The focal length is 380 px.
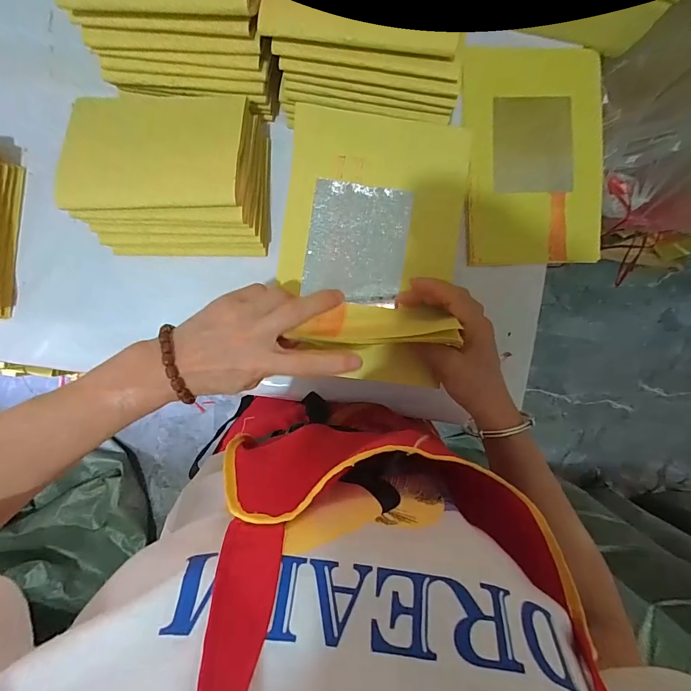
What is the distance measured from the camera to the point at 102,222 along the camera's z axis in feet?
1.179

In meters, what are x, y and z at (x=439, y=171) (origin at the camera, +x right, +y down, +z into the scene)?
(0.083, -0.153, 0.337)

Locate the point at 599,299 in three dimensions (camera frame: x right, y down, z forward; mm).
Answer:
(894, -160, 1341)

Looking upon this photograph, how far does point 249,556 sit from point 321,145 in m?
0.319

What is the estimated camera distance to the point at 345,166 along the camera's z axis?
341mm

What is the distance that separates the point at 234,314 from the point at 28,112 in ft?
1.770

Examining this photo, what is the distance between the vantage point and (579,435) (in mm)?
1376

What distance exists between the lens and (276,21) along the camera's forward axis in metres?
0.310

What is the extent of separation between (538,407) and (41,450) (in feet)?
4.644

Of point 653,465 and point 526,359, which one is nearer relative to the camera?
point 526,359

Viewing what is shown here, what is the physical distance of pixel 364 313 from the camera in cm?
33.5

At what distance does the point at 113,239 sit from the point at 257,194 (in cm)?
15.1

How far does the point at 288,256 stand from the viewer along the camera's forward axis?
345 millimetres

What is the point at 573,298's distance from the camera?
135.9 cm

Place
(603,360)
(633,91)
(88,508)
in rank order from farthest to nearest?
(603,360) → (88,508) → (633,91)

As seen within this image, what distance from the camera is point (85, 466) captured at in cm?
121.1

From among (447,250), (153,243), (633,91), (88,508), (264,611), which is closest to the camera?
(264,611)

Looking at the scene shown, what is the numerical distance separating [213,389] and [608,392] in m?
1.520

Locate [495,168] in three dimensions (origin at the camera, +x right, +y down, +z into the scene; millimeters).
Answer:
(164, -193, 416)

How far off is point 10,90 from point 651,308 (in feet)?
5.832

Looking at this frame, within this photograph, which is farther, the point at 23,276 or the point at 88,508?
the point at 88,508

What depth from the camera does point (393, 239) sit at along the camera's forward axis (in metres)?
0.347

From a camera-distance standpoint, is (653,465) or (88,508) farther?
(653,465)
